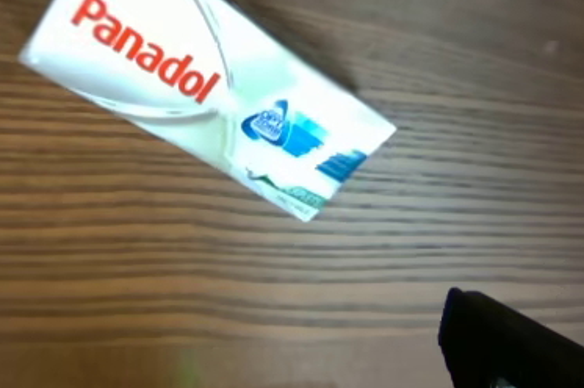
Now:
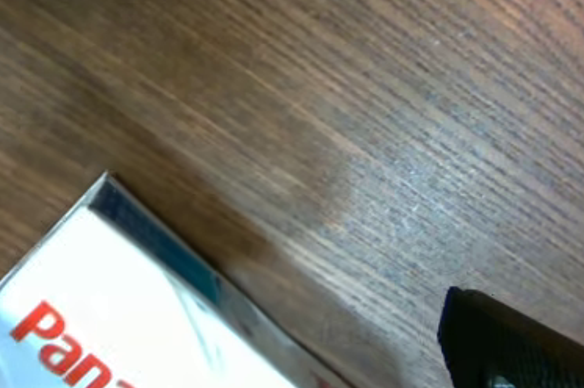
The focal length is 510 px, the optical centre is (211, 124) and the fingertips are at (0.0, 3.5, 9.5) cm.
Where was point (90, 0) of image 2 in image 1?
out of view
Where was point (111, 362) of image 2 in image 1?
[141, 30]
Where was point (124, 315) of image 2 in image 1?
out of view
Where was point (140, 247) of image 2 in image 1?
out of view
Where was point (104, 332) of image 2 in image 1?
[132, 9]
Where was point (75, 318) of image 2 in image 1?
[111, 2]
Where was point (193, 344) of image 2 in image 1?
[194, 10]
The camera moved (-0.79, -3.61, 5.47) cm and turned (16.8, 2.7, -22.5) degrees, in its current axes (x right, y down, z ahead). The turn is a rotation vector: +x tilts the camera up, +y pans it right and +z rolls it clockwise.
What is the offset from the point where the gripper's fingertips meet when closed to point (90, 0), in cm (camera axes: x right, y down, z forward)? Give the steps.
Same point in image 1: out of view, so can't triangulate
Depth ≈ 10.8 cm
Right of the camera = (x - centre x) * depth / focal length = (90 - 211) * 10.8 / 510 = -2.6 cm
Down from the camera = (y - centre y) * depth / focal length = (0 - 124) * 10.8 / 510 = -2.6 cm
From the fingertips = (right, down, depth) - fingertips = (-2.6, -2.6, 10.8) - (0.0, 3.5, 9.5) = (-2.6, -6.1, 1.3) cm
Between the fingers? no
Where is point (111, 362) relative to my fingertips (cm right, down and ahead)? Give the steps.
Same point in image 1: (141, 30)
Lens distortion: small
Corrected for the turn = (141, 30) rotated by (-16.8, -2.7, 22.5) degrees = (130, 153)
Parallax in y = 153 - 362 = -209 px
Pixels from centre = 153 - 124 = 29 px
Depth = (focal length * move down - pixels from centre * move ahead) / parallax = (510 * (-3.61) - 29 * 5.47) / (-209) = (-1841.1 - 158.63) / (-209) = -1999.73 / (-209) = 9.6 cm
Right of the camera = (x - centre x) * depth / focal length = (111 - 211) * 9.6 / 510 = -1.9 cm
Down from the camera = (y - centre y) * depth / focal length = (362 - 124) * 9.6 / 510 = 4.5 cm
From the fingertips = (right, down, depth) - fingertips = (-1.9, 4.5, 9.6) - (0.0, 3.5, 9.5) = (-1.9, 1.0, 0.1) cm
Between the fingers? yes
